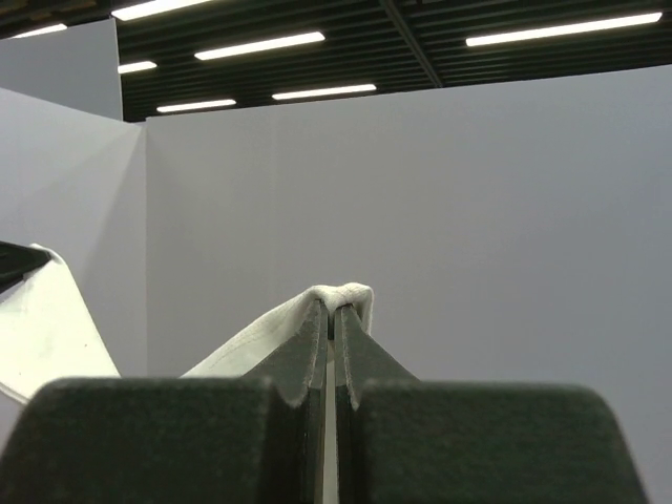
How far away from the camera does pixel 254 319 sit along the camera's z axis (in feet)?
3.171

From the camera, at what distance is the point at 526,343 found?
0.735 meters

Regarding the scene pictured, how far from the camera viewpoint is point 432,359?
80.6 cm

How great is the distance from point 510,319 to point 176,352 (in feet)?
2.661

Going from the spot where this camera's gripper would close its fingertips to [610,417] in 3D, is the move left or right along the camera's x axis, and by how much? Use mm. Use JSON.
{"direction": "right", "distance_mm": 24}

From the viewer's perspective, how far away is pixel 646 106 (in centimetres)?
65.4

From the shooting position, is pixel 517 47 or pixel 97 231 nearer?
pixel 97 231

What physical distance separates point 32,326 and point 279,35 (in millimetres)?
3332

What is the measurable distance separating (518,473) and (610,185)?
79.4cm

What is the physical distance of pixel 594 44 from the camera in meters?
2.929

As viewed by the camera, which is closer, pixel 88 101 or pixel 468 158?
pixel 468 158

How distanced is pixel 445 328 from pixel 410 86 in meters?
3.059

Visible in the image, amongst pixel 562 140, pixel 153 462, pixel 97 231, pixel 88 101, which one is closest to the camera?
pixel 153 462

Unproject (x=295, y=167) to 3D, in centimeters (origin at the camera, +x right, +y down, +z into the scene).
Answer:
(-9.0, -19.6, 90.6)

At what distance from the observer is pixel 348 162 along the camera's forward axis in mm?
860

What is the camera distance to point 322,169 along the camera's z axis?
0.882 m

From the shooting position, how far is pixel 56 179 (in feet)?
2.864

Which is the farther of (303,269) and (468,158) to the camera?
(303,269)

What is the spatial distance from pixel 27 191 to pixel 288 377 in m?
0.978

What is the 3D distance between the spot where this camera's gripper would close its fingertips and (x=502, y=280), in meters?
0.675

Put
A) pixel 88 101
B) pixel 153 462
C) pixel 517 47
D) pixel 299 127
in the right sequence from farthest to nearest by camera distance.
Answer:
1. pixel 517 47
2. pixel 88 101
3. pixel 299 127
4. pixel 153 462

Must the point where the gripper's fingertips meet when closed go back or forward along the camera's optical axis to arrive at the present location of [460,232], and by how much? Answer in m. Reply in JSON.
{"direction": "forward", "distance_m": 0.629}

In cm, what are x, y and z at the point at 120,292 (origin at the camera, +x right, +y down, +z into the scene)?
(-54.3, 9.0, 102.9)

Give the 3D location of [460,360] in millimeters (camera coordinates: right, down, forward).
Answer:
(236, 198, 783)

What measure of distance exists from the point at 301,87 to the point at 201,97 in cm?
105.6

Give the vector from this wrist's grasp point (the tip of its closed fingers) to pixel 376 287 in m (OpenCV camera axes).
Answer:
(0.084, 0.044, 0.699)

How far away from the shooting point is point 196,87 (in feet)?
12.866
